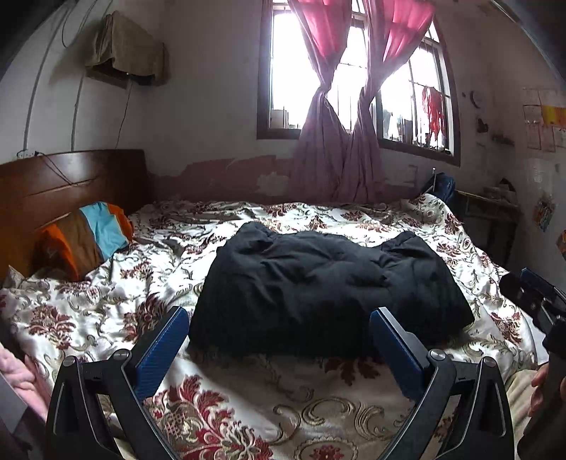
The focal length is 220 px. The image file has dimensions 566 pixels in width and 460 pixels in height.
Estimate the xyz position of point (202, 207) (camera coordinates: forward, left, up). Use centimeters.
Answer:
(123.1, 46.0, 22.6)

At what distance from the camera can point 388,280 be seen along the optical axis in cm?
35.5

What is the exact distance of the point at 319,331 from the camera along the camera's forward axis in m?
0.307

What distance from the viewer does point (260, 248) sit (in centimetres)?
42.6

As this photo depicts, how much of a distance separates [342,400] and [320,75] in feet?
5.592

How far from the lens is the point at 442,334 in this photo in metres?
0.292

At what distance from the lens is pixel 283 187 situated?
146.5 centimetres

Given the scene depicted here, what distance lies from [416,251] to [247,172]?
1.251 metres

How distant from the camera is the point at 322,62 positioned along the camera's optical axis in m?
1.100

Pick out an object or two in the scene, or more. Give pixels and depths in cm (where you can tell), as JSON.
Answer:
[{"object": "wooden headboard", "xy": [63, 183]}, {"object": "floral bedspread", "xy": [247, 400], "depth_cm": 25.7}, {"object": "black padded garment", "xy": [318, 283], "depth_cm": 34.6}]

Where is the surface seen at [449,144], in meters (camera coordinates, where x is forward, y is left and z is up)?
(1.314, -1.481, 0.887)

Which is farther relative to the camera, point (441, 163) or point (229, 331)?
point (441, 163)

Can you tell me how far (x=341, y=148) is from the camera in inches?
52.26

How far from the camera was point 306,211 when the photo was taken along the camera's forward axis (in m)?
1.150

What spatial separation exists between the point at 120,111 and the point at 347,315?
1.638 metres

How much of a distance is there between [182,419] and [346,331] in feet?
0.888

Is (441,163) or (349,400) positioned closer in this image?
(349,400)

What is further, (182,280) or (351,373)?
(182,280)
